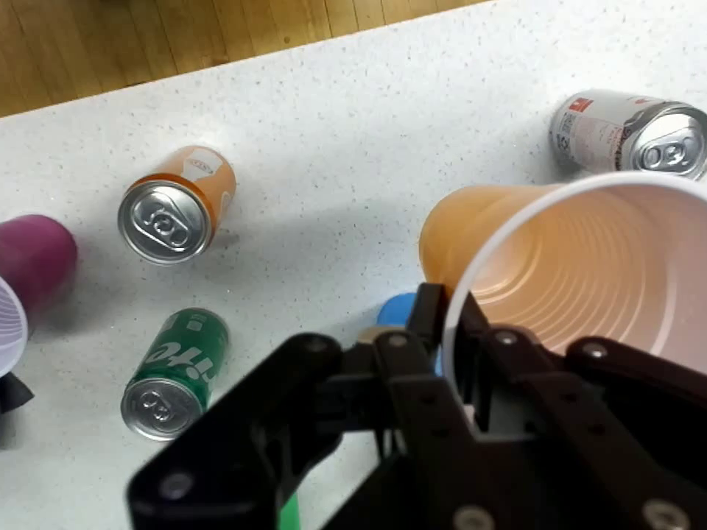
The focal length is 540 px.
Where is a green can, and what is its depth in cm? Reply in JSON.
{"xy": [166, 400], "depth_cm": 36.5}
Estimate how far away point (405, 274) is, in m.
0.46
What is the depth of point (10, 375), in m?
0.47
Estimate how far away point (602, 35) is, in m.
0.40
